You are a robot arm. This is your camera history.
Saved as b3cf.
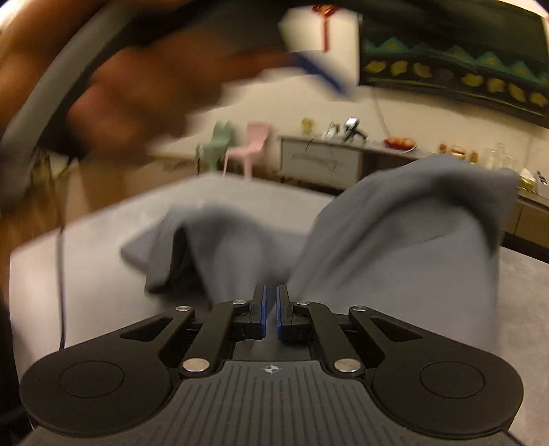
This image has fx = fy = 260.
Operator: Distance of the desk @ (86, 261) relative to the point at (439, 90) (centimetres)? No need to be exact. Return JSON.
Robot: {"result_cm": 188}
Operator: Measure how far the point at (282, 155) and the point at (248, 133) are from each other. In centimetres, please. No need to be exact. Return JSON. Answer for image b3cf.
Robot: {"result_cm": 78}
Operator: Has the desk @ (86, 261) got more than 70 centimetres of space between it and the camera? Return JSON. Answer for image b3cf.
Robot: {"result": false}
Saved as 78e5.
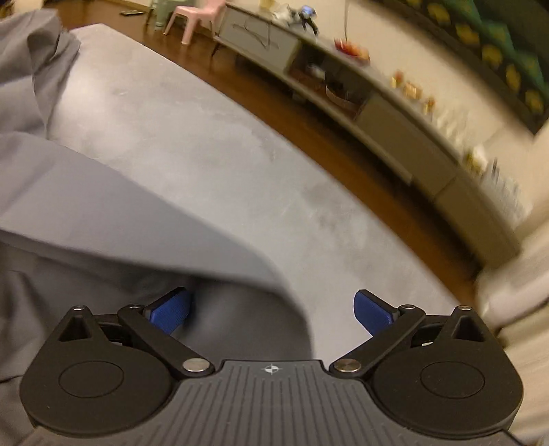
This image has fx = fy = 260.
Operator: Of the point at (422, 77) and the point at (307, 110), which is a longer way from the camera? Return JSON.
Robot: {"result": "point at (307, 110)"}
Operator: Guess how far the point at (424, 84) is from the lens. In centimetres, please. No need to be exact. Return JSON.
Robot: {"result_cm": 108}
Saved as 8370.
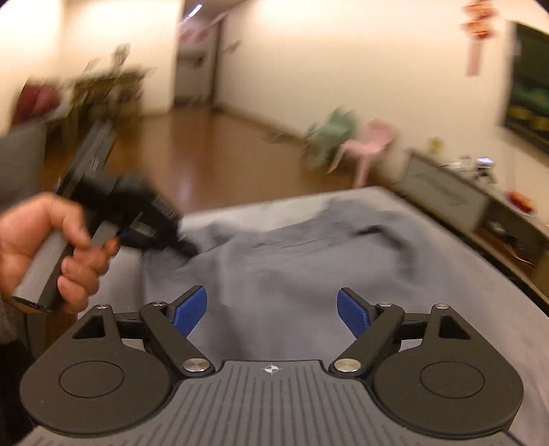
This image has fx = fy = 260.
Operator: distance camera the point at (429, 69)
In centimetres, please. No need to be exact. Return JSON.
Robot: {"result_cm": 143}
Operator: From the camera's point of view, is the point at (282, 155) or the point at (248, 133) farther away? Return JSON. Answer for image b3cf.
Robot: {"result": "point at (248, 133)"}
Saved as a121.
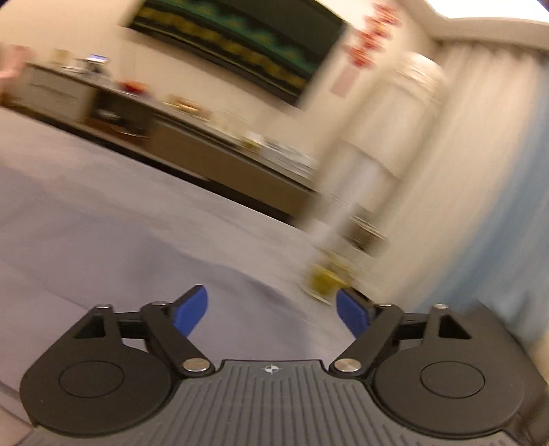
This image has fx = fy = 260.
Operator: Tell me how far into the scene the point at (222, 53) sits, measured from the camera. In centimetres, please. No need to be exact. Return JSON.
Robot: {"result_cm": 139}
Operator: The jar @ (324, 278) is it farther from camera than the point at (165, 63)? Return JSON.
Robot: {"result": false}
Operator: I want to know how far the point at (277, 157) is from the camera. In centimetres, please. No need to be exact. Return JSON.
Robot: {"result_cm": 184}
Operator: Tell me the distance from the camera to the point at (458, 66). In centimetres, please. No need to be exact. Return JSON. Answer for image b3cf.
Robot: {"result_cm": 103}
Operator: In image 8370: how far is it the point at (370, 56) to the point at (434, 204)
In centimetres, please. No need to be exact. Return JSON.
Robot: {"result_cm": 151}
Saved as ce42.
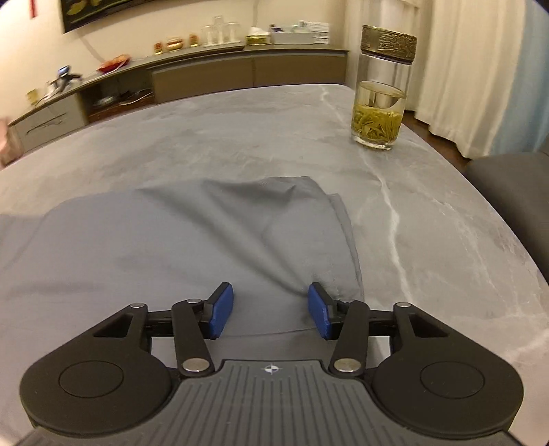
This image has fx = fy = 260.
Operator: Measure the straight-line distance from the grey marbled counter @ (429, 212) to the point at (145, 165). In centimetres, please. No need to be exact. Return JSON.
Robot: {"result_cm": 33}
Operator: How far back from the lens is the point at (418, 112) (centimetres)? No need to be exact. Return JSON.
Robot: {"result_cm": 143}
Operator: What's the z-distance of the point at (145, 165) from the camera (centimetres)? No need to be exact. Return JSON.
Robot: {"result_cm": 29}
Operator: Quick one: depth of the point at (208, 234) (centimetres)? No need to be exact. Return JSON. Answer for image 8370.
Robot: {"result_cm": 35}
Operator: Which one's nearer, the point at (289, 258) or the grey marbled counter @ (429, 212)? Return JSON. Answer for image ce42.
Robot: {"result": "point at (289, 258)"}
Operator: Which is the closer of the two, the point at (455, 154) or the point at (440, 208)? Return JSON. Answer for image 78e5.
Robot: {"result": "point at (455, 154)"}
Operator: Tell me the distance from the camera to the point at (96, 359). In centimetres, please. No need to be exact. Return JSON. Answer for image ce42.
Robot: {"result_cm": 5}
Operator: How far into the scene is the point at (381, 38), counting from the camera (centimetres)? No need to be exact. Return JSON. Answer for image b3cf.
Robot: {"result_cm": 125}
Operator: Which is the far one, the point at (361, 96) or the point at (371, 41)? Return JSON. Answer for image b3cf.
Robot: {"result": "point at (361, 96)"}
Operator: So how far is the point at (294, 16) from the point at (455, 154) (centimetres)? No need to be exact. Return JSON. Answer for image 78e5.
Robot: {"result_cm": 114}
